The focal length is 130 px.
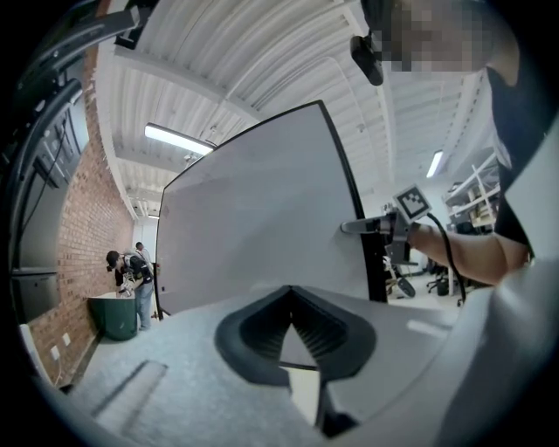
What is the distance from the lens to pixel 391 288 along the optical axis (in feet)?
6.118

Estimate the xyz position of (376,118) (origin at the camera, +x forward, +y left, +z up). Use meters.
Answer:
(1.290, -1.301, 1.422)

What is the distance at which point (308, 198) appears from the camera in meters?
0.334

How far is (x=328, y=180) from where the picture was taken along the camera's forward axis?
323 millimetres

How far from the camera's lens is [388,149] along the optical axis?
1.838 meters

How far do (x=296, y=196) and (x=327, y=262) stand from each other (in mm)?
185

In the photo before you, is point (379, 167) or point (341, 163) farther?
point (379, 167)

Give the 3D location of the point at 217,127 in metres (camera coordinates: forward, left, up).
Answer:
(1.383, 0.836, 1.208)

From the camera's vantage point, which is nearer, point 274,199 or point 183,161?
point 274,199

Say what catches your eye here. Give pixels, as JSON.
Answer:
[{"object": "whiteboard", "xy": [254, 228]}]

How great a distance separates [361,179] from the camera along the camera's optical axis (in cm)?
290.1

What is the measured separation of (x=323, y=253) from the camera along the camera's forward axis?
29.9 cm

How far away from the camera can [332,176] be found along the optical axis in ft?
1.053

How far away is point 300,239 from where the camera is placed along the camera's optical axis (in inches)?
12.79

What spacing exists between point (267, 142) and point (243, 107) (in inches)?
45.69

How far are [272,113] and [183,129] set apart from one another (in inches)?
46.12

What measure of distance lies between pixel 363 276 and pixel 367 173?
3.224 m

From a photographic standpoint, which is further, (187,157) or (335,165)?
(187,157)
